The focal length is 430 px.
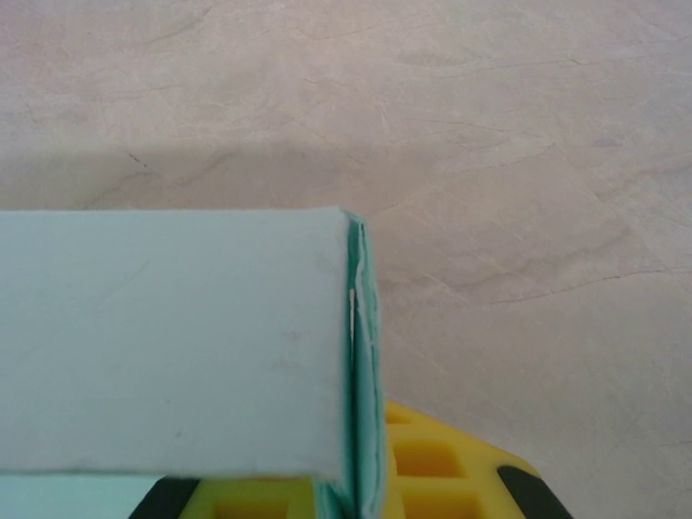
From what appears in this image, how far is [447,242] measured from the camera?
0.215 metres

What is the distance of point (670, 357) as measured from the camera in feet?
0.592

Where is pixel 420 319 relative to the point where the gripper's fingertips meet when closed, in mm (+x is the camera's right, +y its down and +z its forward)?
(36, -7, 108)

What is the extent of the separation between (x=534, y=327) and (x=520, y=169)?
87 millimetres

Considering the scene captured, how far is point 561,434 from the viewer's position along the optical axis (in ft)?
0.571

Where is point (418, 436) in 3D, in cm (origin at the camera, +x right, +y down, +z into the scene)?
(1.3, 3.0, 7.2)

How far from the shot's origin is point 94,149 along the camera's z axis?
0.899 ft

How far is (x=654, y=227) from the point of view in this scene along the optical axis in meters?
0.204

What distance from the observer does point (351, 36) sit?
0.285m

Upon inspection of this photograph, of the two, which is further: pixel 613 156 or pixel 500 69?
pixel 500 69

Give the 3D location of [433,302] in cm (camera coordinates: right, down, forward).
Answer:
(4.4, 2.0, 20.4)

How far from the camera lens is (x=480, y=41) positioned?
268 millimetres

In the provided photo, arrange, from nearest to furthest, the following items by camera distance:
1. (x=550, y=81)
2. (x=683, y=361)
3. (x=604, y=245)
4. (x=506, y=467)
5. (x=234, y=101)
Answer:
(x=506, y=467)
(x=683, y=361)
(x=604, y=245)
(x=550, y=81)
(x=234, y=101)

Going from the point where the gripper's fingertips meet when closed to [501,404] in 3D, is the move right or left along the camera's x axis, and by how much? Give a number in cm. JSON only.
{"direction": "right", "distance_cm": 6.7}

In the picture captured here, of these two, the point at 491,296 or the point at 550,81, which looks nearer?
the point at 491,296

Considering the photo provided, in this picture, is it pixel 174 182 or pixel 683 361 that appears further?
pixel 174 182

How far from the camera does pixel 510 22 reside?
272mm

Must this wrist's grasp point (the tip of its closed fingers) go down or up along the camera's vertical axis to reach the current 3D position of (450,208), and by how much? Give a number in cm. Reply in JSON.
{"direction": "up", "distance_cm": 6.3}

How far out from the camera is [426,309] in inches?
7.98

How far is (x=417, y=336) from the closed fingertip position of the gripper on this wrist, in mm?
111

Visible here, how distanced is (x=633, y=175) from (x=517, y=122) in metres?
0.065

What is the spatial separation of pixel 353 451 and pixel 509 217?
177mm

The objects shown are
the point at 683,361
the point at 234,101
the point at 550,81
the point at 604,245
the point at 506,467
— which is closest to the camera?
the point at 506,467

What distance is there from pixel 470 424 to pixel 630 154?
16.5 cm

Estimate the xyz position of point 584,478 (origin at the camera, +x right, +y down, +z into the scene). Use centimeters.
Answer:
(9.7, 8.6, 16.7)

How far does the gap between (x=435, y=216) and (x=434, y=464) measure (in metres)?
0.165

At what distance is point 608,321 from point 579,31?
0.186 m
